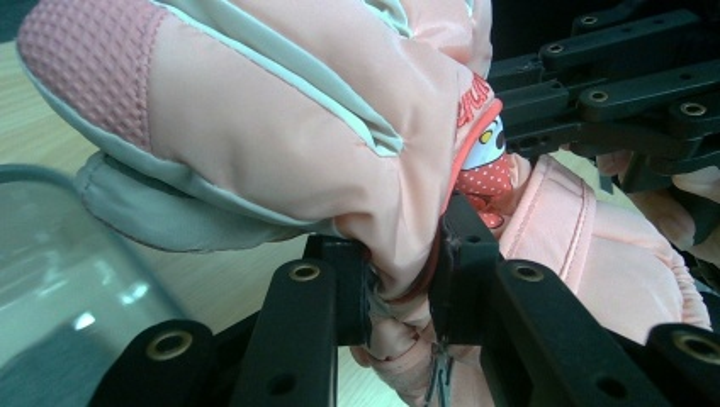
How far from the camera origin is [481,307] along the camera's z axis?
0.257 ft

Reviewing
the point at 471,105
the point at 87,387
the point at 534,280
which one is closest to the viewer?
the point at 534,280

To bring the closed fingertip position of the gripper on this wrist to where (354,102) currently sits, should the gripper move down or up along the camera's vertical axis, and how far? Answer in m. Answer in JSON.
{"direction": "up", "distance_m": 0.027}

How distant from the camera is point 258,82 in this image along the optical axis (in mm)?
69

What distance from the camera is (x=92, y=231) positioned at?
270mm

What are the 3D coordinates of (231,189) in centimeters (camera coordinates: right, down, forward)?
(-2.5, -0.3, 7.4)

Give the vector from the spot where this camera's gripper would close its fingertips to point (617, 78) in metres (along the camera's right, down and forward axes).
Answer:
(0.084, -0.052, 0.021)

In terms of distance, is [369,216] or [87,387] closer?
[369,216]

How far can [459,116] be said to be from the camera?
3.50 inches

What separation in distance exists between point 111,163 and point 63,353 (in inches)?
9.18

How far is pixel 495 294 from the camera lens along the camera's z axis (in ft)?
0.233

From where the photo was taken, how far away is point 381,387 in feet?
0.942

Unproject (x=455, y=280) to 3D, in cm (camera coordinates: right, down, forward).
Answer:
(2.0, 1.6, 7.6)

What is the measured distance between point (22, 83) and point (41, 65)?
0.341 m

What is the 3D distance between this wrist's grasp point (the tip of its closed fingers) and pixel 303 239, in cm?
22.0

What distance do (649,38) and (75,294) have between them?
33.9 centimetres

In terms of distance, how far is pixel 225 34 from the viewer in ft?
0.228

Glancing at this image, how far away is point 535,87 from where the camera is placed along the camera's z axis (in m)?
0.130

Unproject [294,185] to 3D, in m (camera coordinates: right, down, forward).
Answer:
(-0.013, -0.003, 0.073)

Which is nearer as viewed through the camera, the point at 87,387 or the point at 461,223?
the point at 461,223

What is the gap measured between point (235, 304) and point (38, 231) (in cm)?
13.6

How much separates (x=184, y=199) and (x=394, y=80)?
52 mm

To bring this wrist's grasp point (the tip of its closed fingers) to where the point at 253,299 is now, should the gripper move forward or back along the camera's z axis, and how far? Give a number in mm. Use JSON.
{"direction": "forward", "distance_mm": 175}

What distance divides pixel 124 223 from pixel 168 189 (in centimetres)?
1.2

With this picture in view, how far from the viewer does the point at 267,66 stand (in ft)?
0.229

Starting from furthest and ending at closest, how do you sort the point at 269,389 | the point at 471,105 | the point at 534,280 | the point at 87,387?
the point at 87,387 > the point at 471,105 > the point at 534,280 > the point at 269,389

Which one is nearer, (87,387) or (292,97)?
(292,97)
